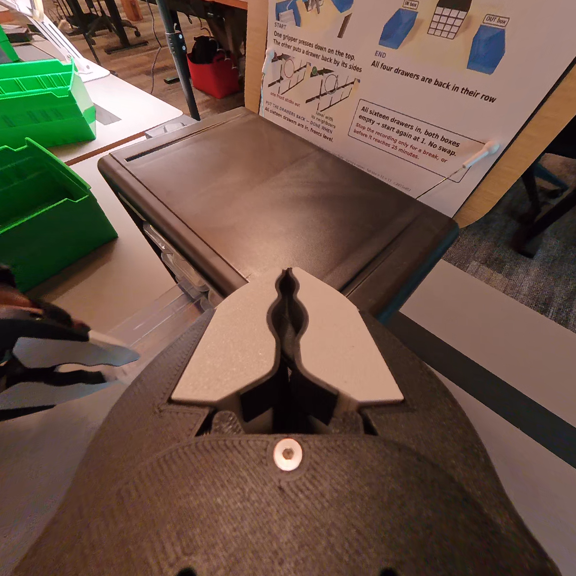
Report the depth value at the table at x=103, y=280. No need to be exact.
around 39 cm
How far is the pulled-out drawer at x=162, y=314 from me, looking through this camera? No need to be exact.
around 26 cm
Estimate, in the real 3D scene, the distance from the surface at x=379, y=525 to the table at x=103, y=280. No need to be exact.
around 48 cm
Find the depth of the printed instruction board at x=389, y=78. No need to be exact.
around 22 cm
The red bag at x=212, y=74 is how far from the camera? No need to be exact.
around 214 cm
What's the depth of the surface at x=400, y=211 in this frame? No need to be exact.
around 18 cm
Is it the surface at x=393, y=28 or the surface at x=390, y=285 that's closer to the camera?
the surface at x=390, y=285
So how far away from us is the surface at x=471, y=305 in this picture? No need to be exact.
around 39 cm
